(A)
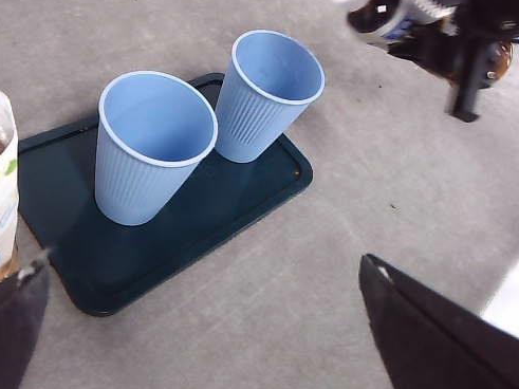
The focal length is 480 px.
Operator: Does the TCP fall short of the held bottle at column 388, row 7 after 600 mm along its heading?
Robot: no
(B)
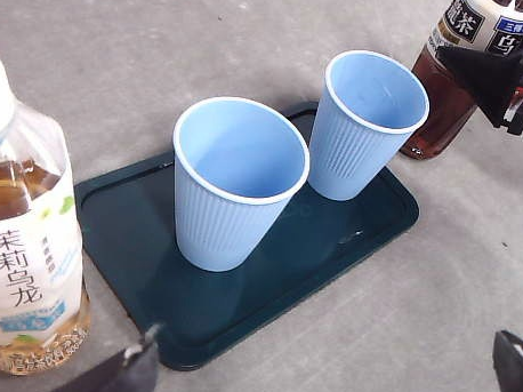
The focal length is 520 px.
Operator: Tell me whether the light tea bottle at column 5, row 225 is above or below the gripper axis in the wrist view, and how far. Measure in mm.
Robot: 3 mm up
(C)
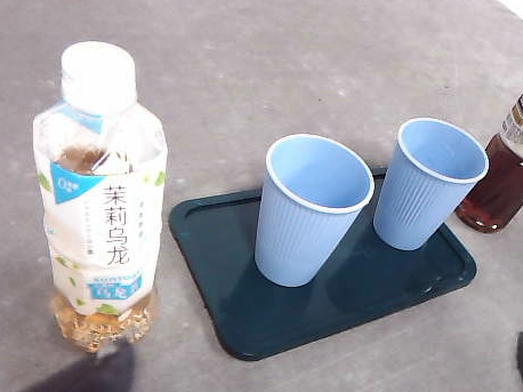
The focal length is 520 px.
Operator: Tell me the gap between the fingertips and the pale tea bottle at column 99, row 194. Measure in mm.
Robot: 175 mm
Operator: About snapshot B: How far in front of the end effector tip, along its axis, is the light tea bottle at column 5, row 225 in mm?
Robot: 76 mm
